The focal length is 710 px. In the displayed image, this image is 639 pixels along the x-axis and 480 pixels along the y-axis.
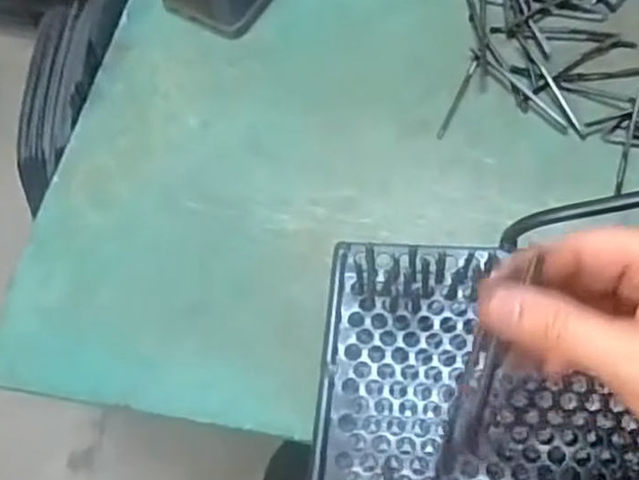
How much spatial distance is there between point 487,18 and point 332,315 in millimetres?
304

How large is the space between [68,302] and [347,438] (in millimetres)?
228

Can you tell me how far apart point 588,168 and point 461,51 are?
0.133m

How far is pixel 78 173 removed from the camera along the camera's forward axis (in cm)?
52.6

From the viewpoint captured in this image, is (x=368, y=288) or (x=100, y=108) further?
(x=100, y=108)

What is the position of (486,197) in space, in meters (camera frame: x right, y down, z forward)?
(0.114, -0.029, 0.477)

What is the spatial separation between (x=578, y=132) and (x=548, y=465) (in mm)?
259

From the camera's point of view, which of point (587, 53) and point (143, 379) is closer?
point (143, 379)

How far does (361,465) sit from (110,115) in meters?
0.339

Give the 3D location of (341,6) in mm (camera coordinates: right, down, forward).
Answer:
(18, -185, 569)

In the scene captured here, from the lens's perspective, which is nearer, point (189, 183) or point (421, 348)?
point (421, 348)

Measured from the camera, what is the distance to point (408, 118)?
1.691 ft

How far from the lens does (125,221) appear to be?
503 mm

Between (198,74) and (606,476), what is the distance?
1.325 ft

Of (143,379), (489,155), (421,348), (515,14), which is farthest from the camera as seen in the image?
(515,14)

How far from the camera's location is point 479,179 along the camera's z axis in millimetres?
486

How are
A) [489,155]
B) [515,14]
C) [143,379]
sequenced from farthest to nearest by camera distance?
[515,14]
[489,155]
[143,379]

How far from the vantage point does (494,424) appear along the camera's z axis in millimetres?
332

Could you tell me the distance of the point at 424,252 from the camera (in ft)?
1.209

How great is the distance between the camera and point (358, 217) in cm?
48.3

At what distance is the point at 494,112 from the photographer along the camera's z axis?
19.93 inches

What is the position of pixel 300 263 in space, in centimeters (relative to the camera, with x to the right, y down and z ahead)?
(-1.2, 1.5, 47.0)

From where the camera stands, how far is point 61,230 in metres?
0.505
